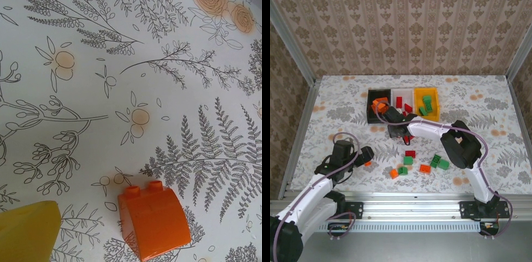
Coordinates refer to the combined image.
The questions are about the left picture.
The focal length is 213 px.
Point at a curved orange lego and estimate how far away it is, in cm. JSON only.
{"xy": [153, 221], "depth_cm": 11.7}
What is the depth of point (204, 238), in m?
0.16
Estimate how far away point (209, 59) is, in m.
0.18
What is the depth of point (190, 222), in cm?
16.0
